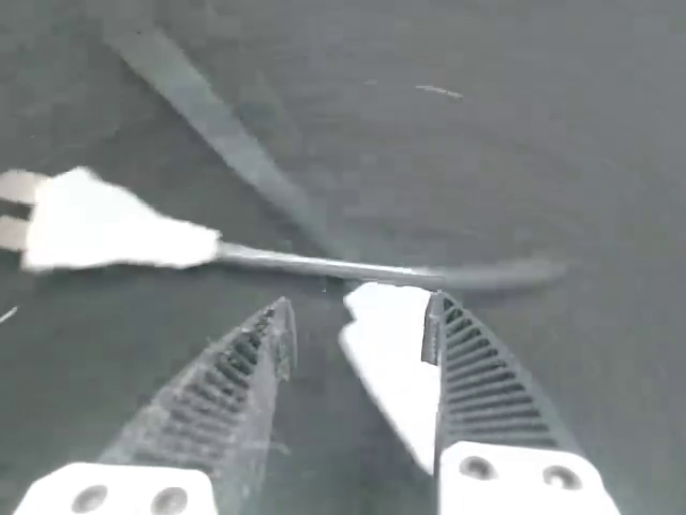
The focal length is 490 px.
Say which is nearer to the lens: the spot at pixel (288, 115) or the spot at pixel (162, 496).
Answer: The spot at pixel (162, 496).
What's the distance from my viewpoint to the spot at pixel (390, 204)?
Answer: 15.9 cm.
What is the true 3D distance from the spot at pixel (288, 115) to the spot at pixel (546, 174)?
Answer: 9.4 cm.
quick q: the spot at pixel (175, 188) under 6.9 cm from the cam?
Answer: No.
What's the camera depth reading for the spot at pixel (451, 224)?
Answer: 16.4 cm.
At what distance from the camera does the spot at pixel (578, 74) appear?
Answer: 18.5 cm.
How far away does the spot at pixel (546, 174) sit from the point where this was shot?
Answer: 17.6 cm.
